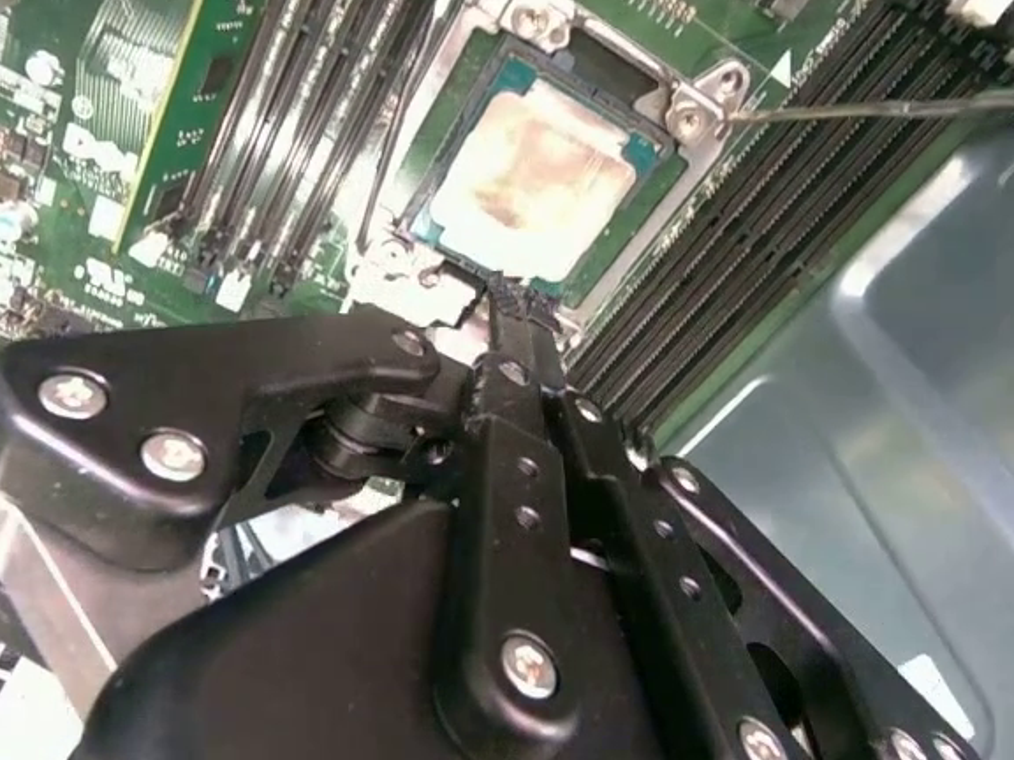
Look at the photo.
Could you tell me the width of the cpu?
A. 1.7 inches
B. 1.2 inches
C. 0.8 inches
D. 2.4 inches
A
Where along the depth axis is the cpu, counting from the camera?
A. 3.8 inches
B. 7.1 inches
B
